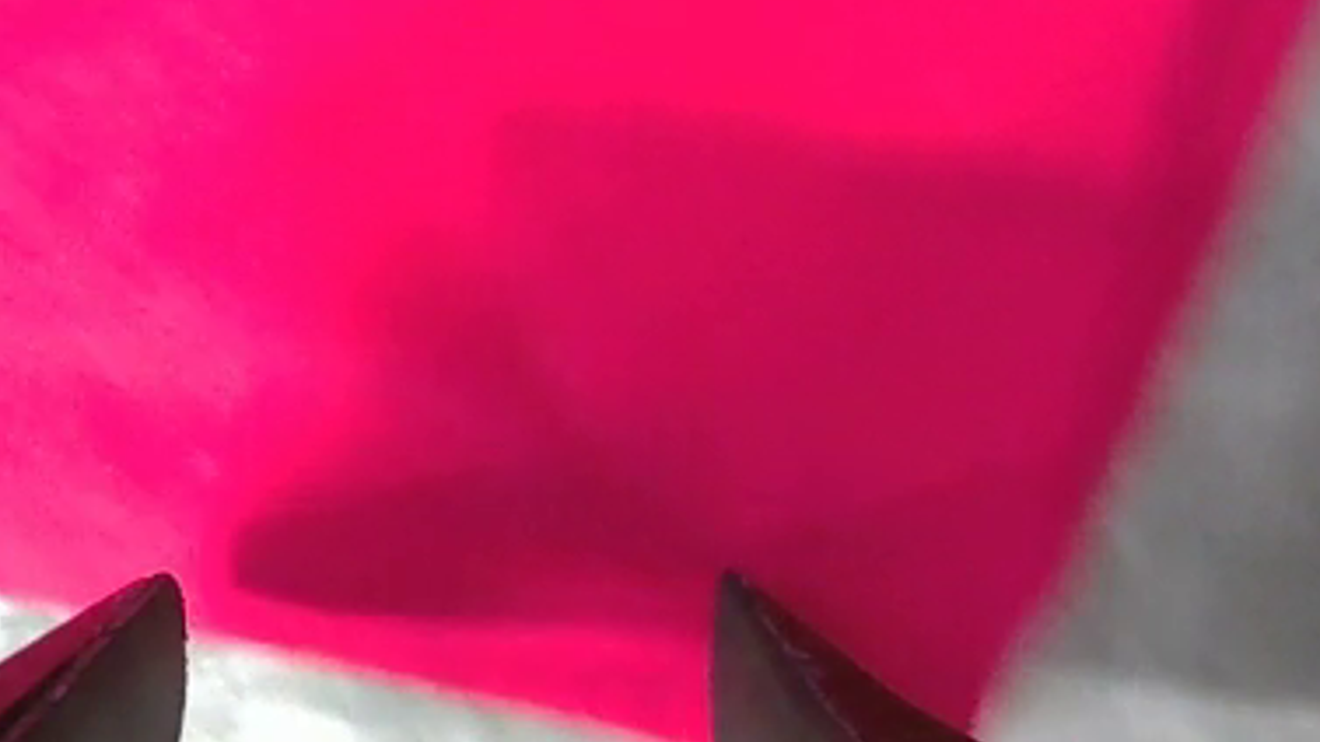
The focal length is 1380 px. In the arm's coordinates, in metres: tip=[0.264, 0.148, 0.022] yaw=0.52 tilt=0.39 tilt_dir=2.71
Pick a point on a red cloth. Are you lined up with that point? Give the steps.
Red cloth: at (442, 131)
Where the gripper would land: (464, 557)
Offset right in the picture ~ -0.001 m
Offset up in the picture ~ 0.050 m
Picture right, in the arm's axes = (cos(yaw), sin(yaw)) = (cos(0.52), sin(0.52)) = (0.868, 0.497)
Picture up, in the arm's axes = (-sin(yaw), cos(yaw)) = (-0.497, 0.868)
Move = offset right * picture right + offset up * picture up = -0.001 * (0.868, 0.497) + 0.050 * (-0.497, 0.868) = (-0.026, 0.043) m
Goal = tip + move = (0.264, 0.148) + (-0.026, 0.043) = (0.238, 0.191) m
Distance to move = sqrt((-0.026)**2 + 0.043**2) = 0.050 m
Lined up (within 0.02 m)? 0.050 >= 0.02, so no
